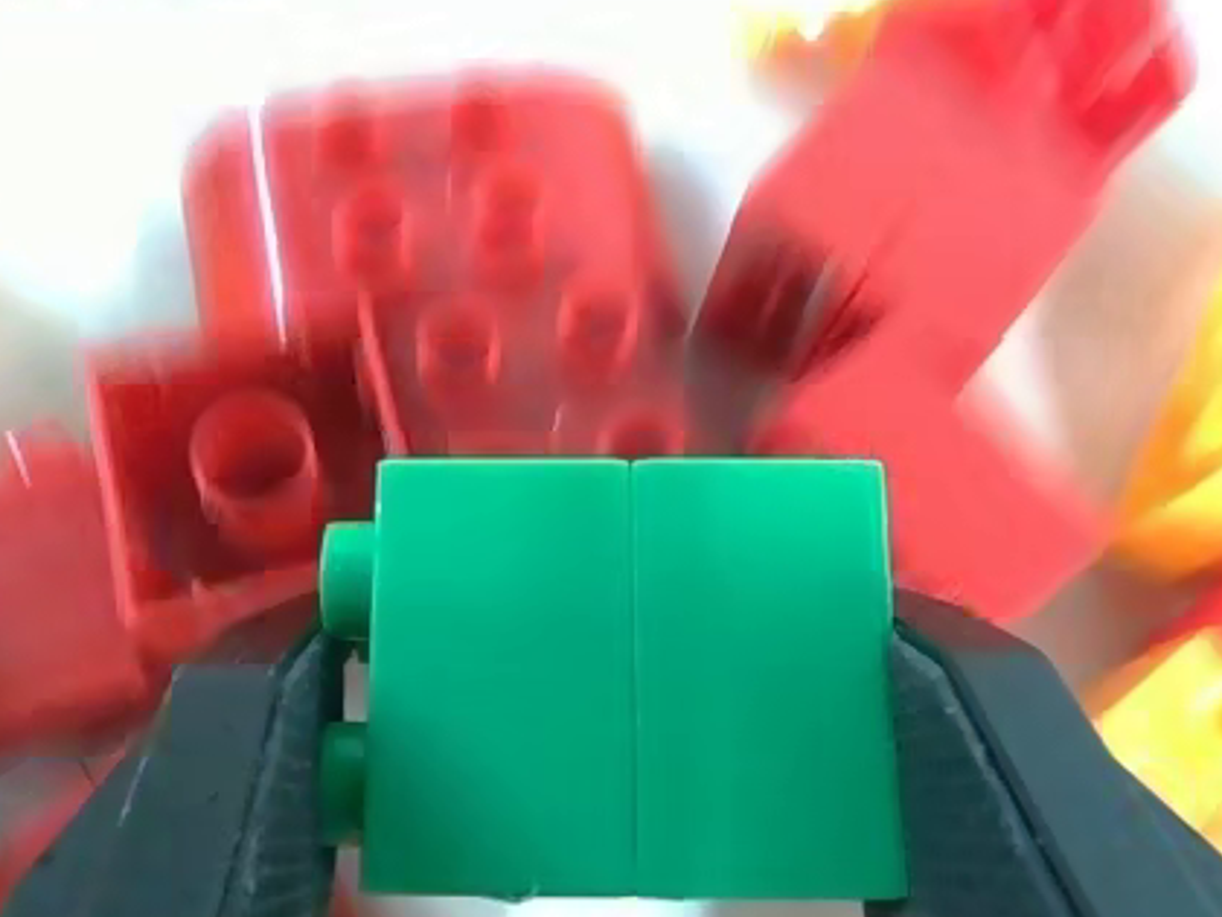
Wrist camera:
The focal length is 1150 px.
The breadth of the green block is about two centimetres.
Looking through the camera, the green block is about nine centimetres away.
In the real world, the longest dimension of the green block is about three centimetres.
